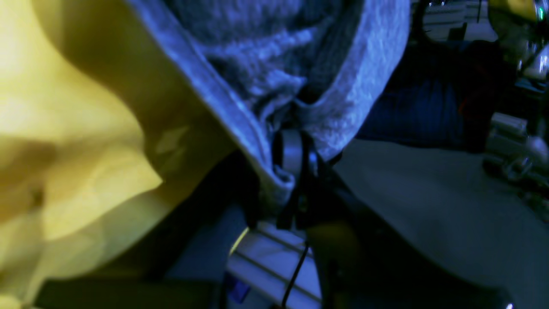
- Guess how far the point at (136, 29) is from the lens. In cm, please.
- 6.6 centimetres
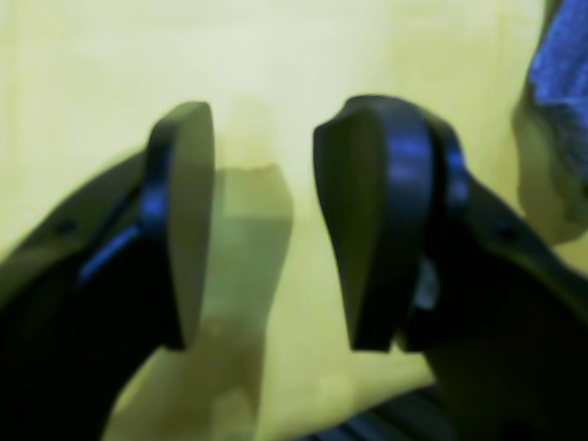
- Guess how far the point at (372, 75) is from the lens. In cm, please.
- 14.6 centimetres
